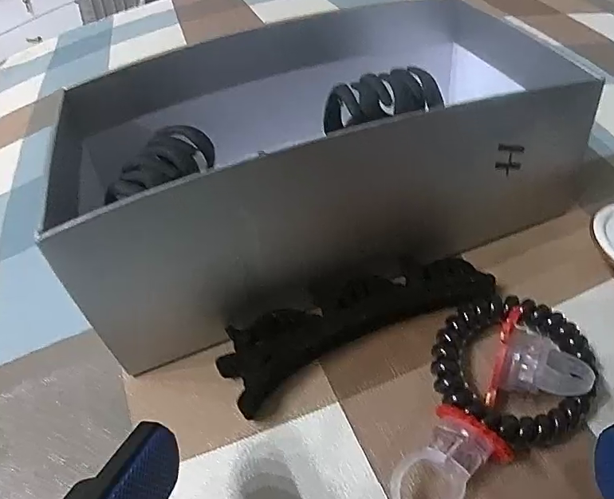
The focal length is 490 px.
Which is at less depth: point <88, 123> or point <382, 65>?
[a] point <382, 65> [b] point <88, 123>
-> b
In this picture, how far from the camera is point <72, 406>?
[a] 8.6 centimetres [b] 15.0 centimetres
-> b
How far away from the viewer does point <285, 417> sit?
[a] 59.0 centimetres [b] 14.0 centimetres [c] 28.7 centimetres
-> b
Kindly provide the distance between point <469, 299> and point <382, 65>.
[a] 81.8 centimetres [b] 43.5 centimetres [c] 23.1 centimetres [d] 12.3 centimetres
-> d
